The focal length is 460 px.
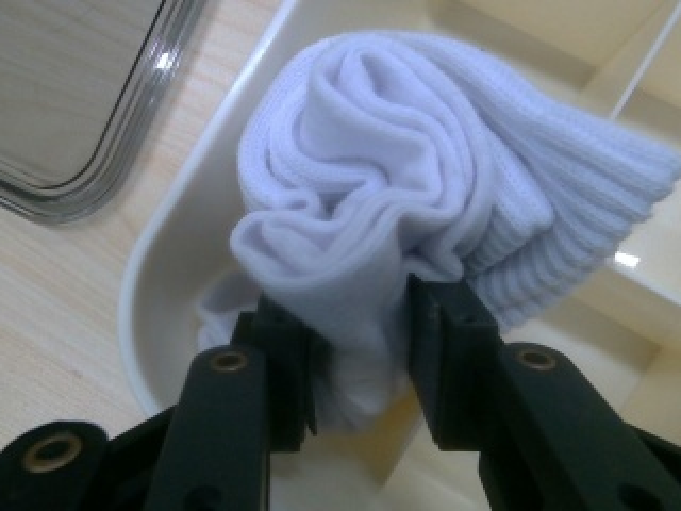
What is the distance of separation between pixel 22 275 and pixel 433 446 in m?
0.15

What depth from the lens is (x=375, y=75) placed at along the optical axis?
3.51 inches

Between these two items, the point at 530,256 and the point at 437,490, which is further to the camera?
the point at 437,490

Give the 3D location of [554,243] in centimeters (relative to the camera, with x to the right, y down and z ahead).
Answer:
(4.0, -0.2, 8.8)

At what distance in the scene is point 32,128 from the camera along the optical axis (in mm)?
162

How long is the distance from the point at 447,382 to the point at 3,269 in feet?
0.54

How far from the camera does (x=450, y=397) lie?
0.08 metres

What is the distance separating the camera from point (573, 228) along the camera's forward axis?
8.6 centimetres

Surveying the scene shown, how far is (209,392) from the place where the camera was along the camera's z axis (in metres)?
0.06

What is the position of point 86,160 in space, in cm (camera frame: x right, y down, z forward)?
(-9.1, -3.4, 15.9)

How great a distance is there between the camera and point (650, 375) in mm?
145

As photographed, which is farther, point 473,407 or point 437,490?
point 437,490

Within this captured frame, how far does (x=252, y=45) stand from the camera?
15.6 cm

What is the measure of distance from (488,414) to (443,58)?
0.212 ft

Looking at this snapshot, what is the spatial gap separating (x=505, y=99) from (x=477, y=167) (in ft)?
0.04

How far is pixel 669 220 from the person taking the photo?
146 millimetres

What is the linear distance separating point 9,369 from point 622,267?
0.21m

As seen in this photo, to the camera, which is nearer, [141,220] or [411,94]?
[411,94]

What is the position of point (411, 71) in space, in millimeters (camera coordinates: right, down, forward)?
(13, -35, 88)

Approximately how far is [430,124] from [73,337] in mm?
144

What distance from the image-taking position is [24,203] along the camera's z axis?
16.1cm
